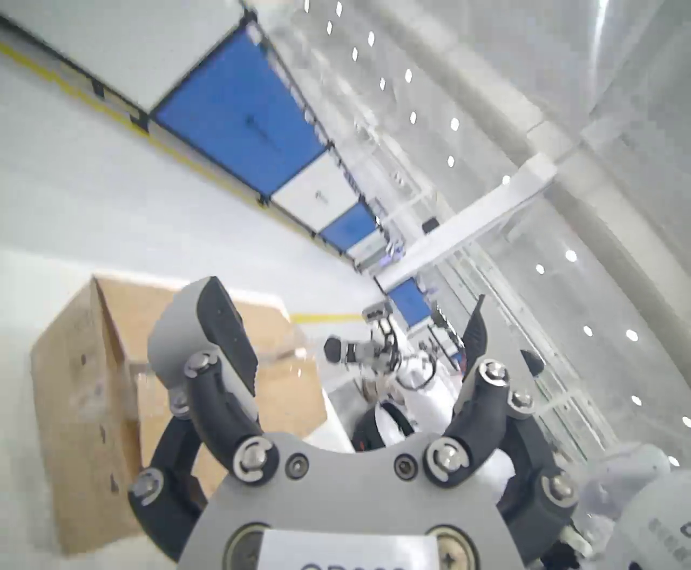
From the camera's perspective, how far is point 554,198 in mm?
5858

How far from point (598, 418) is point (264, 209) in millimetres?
9560

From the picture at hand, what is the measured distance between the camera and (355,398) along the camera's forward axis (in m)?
2.34

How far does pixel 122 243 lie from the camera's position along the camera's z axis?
3.910 ft

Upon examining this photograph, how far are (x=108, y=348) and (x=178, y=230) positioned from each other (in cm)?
170.0

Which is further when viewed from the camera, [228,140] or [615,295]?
[615,295]

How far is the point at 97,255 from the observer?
3.447 ft

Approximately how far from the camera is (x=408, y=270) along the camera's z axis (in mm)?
7342

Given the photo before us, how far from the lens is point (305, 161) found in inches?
117.16

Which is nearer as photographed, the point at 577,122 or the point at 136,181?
the point at 136,181

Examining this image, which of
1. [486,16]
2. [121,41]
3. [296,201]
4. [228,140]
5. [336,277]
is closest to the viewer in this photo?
[121,41]

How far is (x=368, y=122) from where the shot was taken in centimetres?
774.3

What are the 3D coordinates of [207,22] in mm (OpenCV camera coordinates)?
(-934, -1685, 1508)

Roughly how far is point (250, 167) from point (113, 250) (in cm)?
188.8

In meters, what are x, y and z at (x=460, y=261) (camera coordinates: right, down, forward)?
(3.423, -0.761, 8.182)

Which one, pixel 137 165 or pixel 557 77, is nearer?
pixel 137 165

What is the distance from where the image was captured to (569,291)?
6451mm

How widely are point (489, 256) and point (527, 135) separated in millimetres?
3310

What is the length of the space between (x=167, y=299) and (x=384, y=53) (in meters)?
10.06

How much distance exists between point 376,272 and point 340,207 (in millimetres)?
3751

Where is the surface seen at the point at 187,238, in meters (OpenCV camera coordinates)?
(-1.082, -0.310, 1.652)

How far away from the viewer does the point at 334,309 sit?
3354 millimetres

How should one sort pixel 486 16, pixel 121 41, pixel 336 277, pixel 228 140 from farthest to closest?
pixel 486 16 → pixel 336 277 → pixel 228 140 → pixel 121 41
